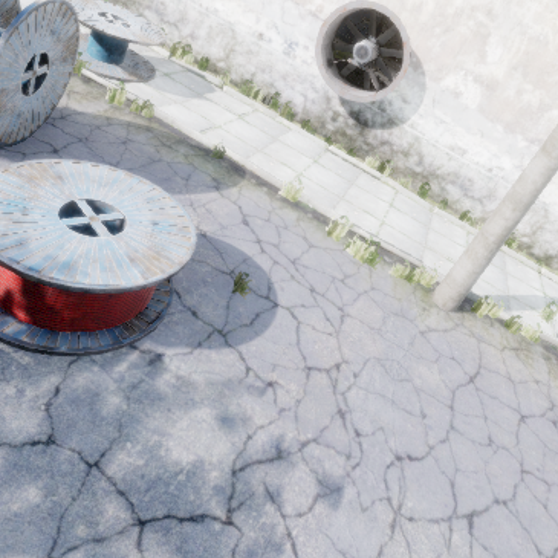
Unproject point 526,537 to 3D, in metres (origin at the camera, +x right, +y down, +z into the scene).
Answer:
(2.74, 2.79, 5.50)

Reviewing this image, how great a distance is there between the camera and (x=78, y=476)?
4446 mm

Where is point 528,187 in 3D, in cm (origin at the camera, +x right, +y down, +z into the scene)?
(376, -137, 679)

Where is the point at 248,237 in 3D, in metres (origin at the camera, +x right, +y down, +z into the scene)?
(-0.43, -0.68, 7.70)

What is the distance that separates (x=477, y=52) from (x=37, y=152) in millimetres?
8886

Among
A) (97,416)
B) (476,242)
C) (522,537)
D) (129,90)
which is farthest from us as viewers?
(129,90)

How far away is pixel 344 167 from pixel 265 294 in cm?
558

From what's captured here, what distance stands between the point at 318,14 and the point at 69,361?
31.1ft

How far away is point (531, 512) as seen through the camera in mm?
5769

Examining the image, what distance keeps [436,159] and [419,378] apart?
6.68 metres

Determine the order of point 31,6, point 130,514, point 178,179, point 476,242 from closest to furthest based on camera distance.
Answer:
point 130,514 < point 31,6 < point 476,242 < point 178,179

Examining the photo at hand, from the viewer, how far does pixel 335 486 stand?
515 cm

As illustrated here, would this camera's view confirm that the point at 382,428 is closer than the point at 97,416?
No

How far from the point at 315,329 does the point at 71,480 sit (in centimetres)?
324

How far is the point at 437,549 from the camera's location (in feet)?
16.5

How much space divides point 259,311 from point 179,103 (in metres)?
5.92

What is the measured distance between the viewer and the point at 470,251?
7715 mm

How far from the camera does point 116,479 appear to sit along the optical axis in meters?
4.52

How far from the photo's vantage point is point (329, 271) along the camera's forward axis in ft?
25.8

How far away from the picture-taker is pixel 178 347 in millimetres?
5695

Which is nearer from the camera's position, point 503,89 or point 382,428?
point 382,428

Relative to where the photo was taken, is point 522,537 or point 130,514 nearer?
point 130,514

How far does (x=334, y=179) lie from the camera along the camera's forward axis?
1057 cm
